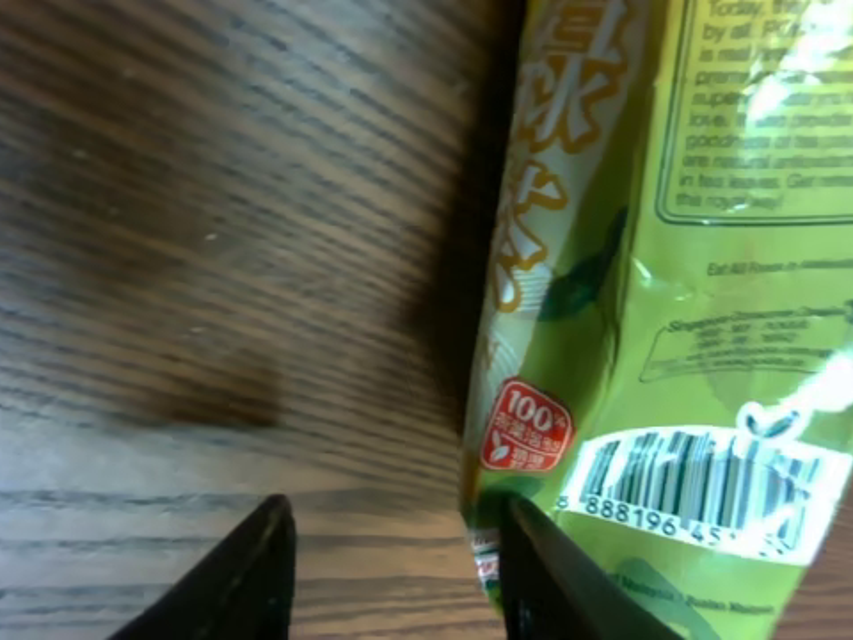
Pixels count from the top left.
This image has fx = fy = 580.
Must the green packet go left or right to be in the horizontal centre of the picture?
Left

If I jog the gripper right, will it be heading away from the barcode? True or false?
False

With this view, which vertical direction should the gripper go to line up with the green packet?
Up

